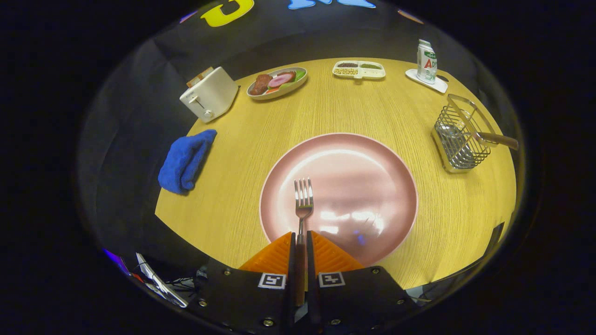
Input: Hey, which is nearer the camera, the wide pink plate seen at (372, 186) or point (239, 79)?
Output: the wide pink plate seen at (372, 186)
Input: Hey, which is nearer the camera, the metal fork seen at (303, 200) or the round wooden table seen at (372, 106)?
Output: the metal fork
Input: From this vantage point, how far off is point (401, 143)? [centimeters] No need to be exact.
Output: 21 centimeters
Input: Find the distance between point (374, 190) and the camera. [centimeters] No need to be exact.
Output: 18 centimeters
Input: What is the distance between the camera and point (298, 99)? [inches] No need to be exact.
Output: 13 inches
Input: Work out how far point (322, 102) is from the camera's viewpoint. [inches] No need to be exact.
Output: 12 inches
